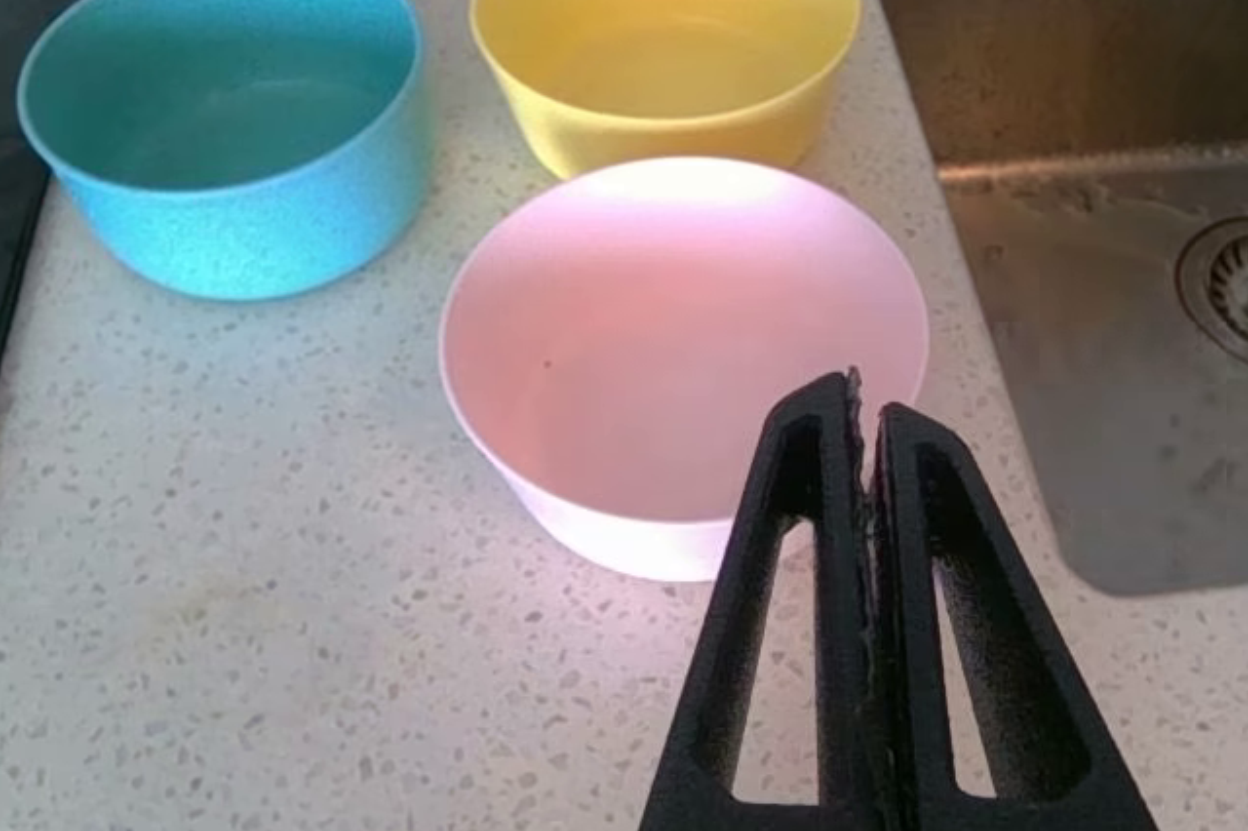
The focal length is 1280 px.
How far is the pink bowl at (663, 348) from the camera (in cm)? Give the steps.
Real span ≈ 11.8 cm
Endpoints: (509, 486), (837, 195)
Span in the image = √((837 − 509)² + (486 − 195)²) = 438 px
Distance from the camera = focal length × real span / span in the image = 1280 × 11.8 / 438 = 34.5 cm
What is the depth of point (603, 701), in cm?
31.3
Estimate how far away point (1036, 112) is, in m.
0.720
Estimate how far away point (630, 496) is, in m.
0.343
